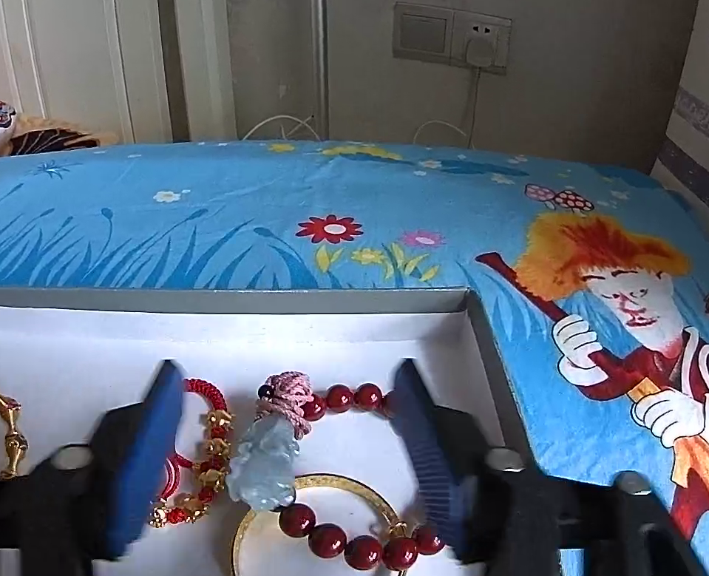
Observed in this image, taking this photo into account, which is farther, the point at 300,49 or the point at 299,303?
the point at 300,49

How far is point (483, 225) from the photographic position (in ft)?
1.006

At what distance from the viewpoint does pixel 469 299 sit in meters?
0.201

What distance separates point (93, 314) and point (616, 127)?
2.432ft

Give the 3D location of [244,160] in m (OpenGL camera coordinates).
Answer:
(-0.089, 0.105, -0.355)

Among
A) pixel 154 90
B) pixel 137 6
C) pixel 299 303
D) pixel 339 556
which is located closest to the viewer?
pixel 339 556

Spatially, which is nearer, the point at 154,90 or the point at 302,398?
the point at 302,398

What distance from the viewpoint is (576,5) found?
515 mm

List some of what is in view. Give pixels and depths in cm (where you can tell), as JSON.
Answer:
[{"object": "blue cartoon sheet", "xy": [254, 230], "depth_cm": 28.8}, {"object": "red bead bracelet", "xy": [358, 540]}, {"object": "red cord bracelet", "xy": [208, 464]}, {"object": "gold bangle", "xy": [321, 566]}, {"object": "pale jade pendant", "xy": [265, 463], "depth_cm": 14.1}]

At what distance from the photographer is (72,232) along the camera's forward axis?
0.276m

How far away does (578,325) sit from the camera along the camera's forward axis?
23.5 cm

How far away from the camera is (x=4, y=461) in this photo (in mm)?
141

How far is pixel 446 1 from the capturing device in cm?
55.8

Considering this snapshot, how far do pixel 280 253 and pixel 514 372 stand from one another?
0.491 feet

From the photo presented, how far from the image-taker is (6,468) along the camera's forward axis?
0.451 ft

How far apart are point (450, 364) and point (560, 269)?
122mm

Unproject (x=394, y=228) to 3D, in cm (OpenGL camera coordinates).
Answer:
(2.7, 3.8, -29.8)

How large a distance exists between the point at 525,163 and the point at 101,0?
717 millimetres
